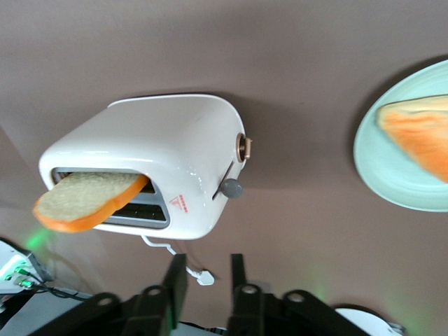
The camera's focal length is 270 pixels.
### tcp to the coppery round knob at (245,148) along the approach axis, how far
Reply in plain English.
About 20.6 centimetres.

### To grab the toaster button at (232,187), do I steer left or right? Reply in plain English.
That's right.

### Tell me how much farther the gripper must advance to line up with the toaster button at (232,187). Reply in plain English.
13.1 centimetres forward.

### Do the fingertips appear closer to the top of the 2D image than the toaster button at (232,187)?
No.

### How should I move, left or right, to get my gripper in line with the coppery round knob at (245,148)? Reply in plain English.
Right!

